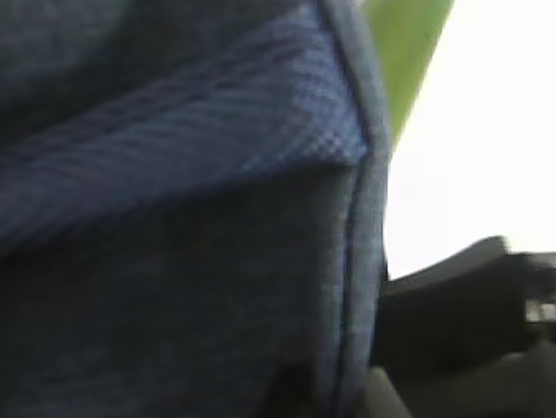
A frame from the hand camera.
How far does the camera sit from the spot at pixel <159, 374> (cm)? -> ~12.4 centimetres
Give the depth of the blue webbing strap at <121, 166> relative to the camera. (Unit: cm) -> ~11.5 centimetres
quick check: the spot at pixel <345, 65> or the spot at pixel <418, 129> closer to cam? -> the spot at pixel <345, 65>
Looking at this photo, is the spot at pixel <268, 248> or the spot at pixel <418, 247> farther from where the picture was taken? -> the spot at pixel <418, 247>
